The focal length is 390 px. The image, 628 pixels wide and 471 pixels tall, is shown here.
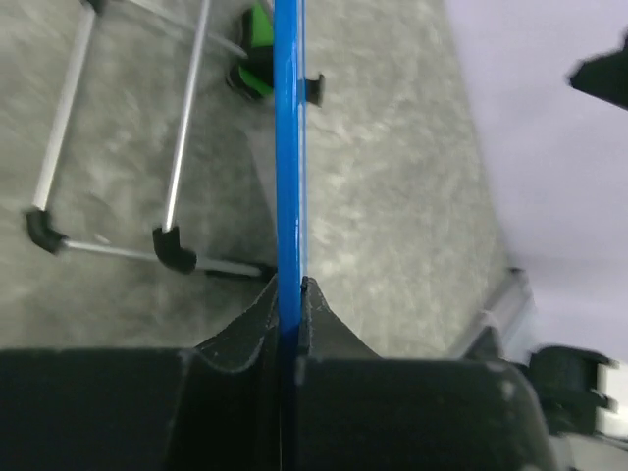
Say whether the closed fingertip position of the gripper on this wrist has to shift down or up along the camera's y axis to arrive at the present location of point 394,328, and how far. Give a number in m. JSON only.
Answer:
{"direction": "down", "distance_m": 0.078}

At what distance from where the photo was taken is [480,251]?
0.581 m

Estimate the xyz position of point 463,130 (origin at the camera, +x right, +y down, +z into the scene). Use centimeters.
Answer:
(23.5, -16.8, 59.4)

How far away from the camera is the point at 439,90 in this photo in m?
0.550

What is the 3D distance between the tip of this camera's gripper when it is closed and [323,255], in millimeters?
197

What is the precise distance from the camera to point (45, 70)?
21.0 centimetres

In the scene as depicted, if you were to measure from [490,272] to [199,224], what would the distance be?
49.3 centimetres

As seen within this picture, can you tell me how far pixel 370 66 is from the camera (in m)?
0.436

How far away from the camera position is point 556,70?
56.3 cm

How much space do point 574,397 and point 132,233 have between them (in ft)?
1.417

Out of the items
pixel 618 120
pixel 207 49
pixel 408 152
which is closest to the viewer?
pixel 207 49

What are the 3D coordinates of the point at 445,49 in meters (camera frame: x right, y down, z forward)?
(0.206, -0.290, 0.587)

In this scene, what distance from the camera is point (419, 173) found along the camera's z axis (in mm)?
482

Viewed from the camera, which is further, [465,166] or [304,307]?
[465,166]

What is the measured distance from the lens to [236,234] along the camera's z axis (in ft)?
0.934

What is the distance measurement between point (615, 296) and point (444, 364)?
741 mm

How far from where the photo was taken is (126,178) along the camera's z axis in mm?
234

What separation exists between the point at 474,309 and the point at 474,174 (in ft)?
0.692

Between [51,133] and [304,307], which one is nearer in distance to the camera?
[304,307]

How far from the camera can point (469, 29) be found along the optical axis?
0.626m

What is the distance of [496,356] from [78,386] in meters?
0.625

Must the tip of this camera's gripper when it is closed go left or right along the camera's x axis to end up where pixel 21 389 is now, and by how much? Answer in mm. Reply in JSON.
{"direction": "left", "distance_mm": 19}

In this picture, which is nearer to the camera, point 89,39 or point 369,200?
point 89,39

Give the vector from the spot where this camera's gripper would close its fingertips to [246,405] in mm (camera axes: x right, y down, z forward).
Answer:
(-3, 5, -97)

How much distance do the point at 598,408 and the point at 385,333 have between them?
0.214m

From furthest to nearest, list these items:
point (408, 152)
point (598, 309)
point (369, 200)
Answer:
point (598, 309) → point (408, 152) → point (369, 200)

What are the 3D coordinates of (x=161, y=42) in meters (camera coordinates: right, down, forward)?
(-0.103, -0.133, 0.260)
